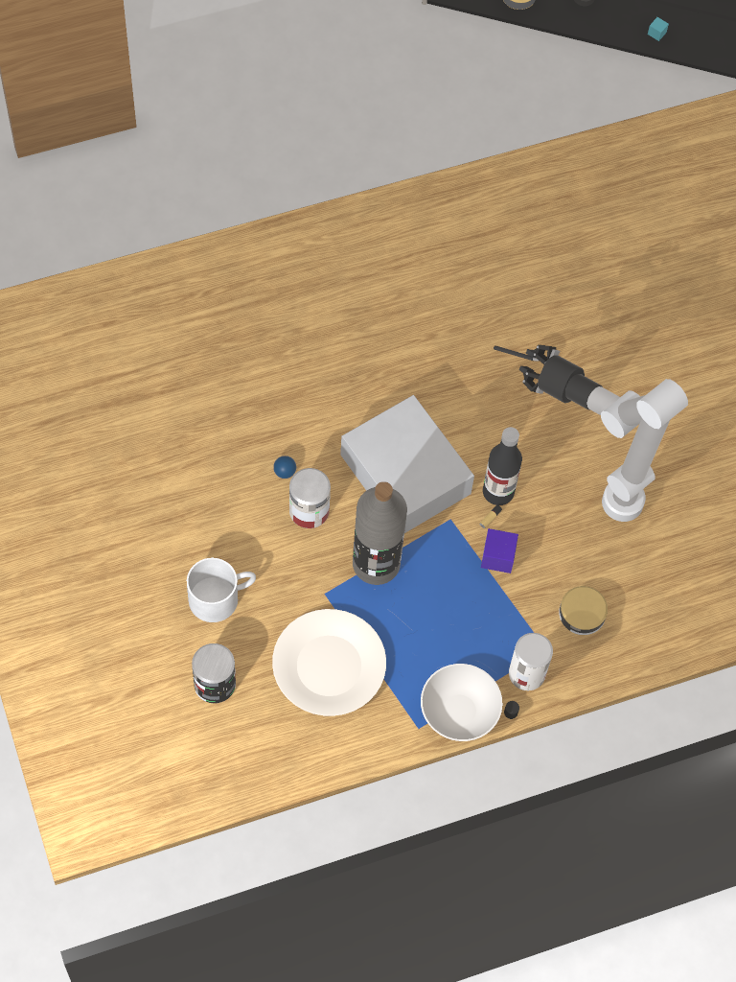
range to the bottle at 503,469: 3.80 meters
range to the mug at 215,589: 3.83 meters
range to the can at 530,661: 3.67 meters
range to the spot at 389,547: 3.71 meters
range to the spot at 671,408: 3.54 meters
